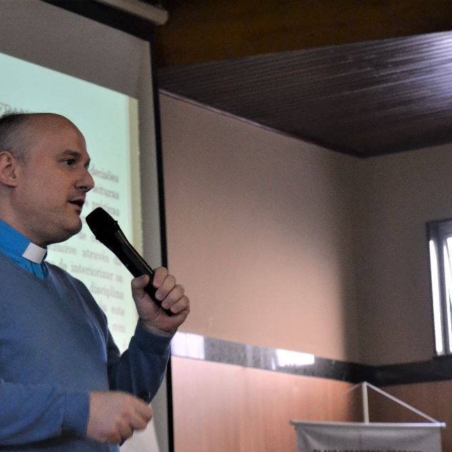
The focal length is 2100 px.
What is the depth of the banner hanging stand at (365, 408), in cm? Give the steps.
Edges: (359, 383), (444, 427)
True size ≈ 35.0 cm
Size in the image = √((444 - 359)² + (427 - 383)²) = 96 px
Distance from the camera = focal length · true size / size in the image = 2100 · 35.0 / 96 = 765.6 cm
